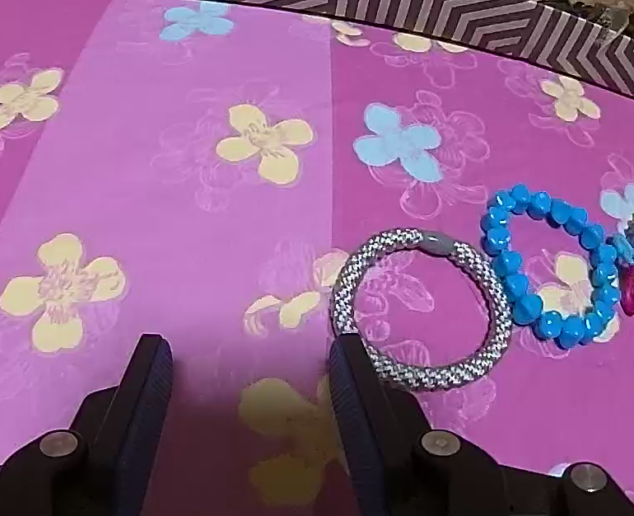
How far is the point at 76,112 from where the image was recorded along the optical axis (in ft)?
0.596

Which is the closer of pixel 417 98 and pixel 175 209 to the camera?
pixel 175 209

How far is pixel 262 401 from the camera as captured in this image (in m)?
0.138

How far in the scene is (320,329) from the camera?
152 millimetres

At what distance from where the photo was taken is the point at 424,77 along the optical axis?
22.2cm

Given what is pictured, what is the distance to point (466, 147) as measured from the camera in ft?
0.660

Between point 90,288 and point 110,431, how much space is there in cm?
7.7

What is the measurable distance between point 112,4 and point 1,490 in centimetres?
24.0

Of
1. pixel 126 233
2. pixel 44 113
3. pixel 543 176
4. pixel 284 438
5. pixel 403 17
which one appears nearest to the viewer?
pixel 284 438

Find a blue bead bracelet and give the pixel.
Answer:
[549, 271]

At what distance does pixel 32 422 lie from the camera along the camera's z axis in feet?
0.402

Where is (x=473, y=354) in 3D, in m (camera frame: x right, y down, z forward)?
(0.049, 0.030, 0.151)

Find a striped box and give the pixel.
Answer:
[417, 3]

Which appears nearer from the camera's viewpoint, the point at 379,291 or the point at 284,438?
the point at 284,438

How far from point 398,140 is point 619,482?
0.507 feet

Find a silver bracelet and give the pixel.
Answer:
(421, 308)

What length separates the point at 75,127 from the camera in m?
0.178

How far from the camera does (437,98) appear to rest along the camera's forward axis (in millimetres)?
215

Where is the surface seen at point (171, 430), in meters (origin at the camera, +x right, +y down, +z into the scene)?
(-0.039, 0.048, 0.130)

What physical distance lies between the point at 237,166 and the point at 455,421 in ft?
0.375
